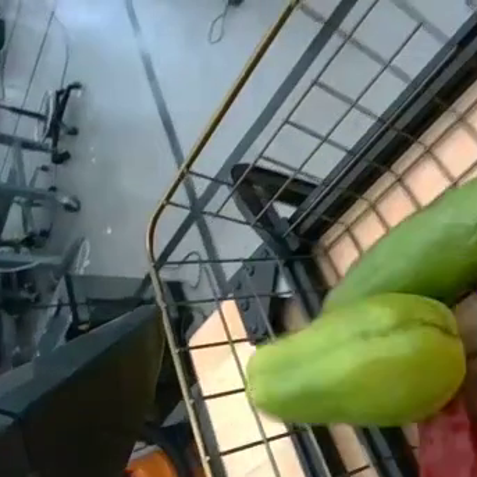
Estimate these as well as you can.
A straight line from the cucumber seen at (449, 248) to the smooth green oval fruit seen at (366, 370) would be seventy millimetres long.
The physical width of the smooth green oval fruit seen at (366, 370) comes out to sixty millimetres.
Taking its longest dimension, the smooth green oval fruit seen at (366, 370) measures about one hundred eleven millimetres.
